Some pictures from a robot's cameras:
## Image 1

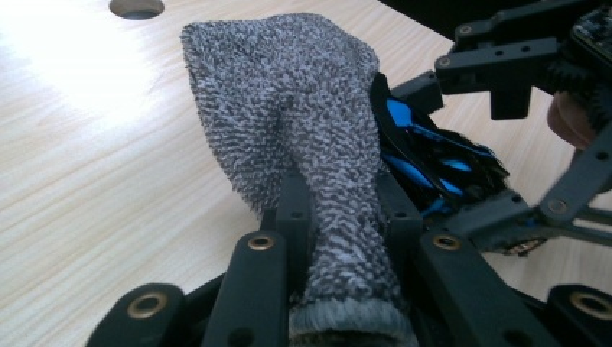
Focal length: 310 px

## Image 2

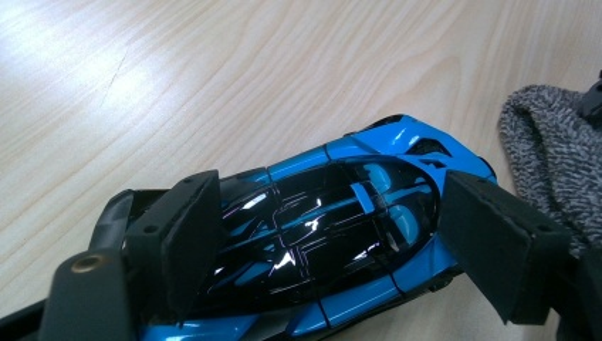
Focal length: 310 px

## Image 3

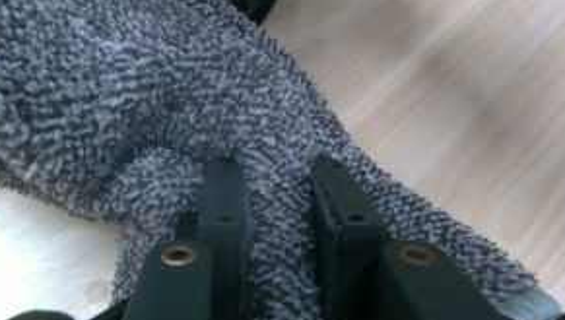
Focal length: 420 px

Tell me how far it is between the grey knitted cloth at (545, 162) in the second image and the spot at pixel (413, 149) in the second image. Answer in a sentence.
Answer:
It's about 7.6 cm.
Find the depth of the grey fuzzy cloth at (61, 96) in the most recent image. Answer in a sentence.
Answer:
It's about 7.8 cm away.
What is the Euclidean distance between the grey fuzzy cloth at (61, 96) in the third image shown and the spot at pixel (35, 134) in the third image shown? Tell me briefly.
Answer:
Estimated: 0.9 cm.
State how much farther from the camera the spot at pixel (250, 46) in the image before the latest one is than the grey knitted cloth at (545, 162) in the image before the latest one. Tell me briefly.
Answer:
About 5.7 cm further away.
